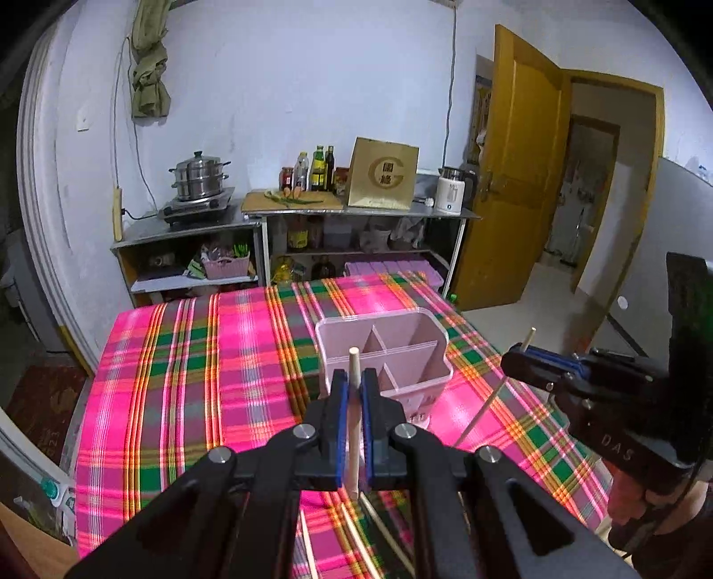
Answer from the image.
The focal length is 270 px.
farther one between the surface at (473,159) and the plaid tablecloth at (192,369) ... The surface at (473,159).
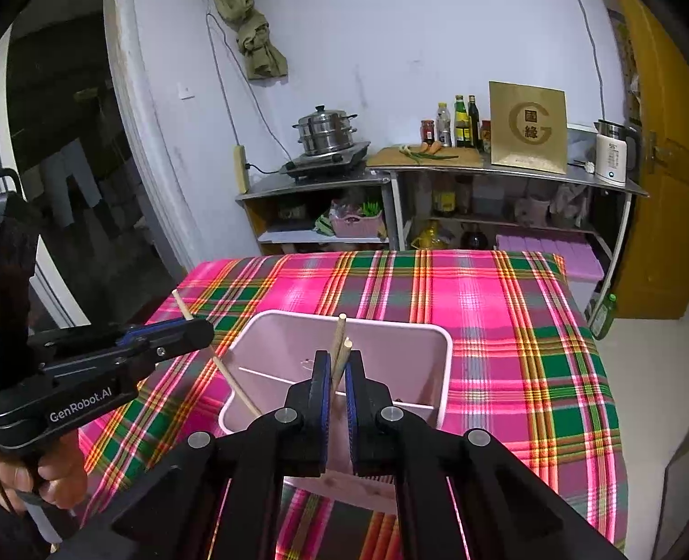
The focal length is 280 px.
farther one between the surface at (519,246) and the pink divided utensil holder at (401,334) ... The surface at (519,246).
